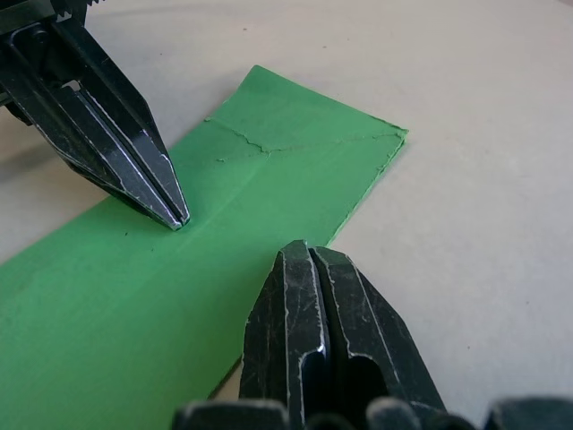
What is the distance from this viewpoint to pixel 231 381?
0.09 m

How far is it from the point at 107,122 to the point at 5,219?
0.165 ft

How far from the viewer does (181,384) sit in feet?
0.27

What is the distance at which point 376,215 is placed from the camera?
0.374ft

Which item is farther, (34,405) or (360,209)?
(360,209)

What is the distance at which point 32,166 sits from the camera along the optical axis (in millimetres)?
129

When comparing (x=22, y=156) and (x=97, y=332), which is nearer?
(x=97, y=332)

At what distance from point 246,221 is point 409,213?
5.3 cm

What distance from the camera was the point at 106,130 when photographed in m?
0.10

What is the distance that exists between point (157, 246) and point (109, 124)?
39 mm

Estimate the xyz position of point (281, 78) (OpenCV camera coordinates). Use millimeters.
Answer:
(-2, -59, 153)

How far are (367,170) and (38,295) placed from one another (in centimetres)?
10.9

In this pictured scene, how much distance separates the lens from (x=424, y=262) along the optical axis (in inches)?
4.14

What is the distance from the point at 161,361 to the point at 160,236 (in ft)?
0.13

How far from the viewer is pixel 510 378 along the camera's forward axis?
86 millimetres

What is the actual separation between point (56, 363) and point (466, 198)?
0.13 metres

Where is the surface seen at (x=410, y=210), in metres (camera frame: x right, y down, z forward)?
(0.041, -0.001, 0.115)

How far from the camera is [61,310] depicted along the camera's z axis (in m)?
0.10

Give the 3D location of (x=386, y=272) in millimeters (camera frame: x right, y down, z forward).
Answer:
(29, 18, 103)

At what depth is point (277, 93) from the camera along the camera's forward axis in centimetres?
14.8

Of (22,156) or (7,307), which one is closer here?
(7,307)
